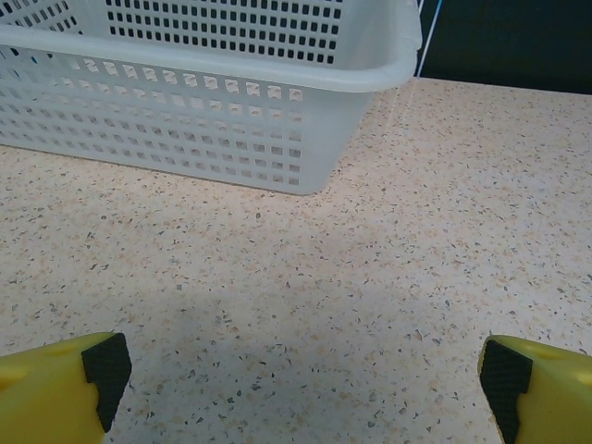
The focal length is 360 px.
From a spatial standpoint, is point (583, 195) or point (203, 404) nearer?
point (203, 404)

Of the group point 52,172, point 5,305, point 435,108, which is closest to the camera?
point 5,305

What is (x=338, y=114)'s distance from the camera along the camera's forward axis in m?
0.181

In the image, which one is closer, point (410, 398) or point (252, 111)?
point (410, 398)

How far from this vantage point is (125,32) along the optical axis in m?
0.399

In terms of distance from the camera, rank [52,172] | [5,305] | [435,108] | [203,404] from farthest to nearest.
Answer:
[435,108] > [52,172] > [5,305] > [203,404]

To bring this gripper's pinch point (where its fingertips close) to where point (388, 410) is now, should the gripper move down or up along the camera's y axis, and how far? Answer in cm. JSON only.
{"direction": "down", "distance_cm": 5.1}

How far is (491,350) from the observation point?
0.287ft

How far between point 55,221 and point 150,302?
9.4 centimetres

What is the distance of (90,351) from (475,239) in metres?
0.229

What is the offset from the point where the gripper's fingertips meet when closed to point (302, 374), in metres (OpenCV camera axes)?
(0.002, 0.038, 0.077)

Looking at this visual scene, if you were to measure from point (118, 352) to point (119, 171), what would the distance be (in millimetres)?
206

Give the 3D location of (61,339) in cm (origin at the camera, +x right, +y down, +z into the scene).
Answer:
(-11.5, 5.8, 17.4)

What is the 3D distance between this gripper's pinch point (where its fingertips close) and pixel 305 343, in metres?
0.092

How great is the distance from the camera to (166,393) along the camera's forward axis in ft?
0.526

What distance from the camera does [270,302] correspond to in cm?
19.6

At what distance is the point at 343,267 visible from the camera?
0.704ft

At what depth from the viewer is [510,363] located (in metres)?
0.081

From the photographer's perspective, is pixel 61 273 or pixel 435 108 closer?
pixel 61 273

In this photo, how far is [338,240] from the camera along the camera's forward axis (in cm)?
22.9

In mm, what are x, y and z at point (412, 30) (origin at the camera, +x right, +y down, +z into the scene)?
(63, -104, 193)

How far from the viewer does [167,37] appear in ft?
1.307

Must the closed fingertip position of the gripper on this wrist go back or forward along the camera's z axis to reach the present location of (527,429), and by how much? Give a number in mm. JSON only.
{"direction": "back", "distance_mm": 18}

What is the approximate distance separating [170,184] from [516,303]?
0.234 meters

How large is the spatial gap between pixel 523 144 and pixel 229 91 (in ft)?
0.903

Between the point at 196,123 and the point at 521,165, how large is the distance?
26.3 centimetres

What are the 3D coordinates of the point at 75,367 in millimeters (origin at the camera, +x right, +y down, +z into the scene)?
(-46, 31, 74)
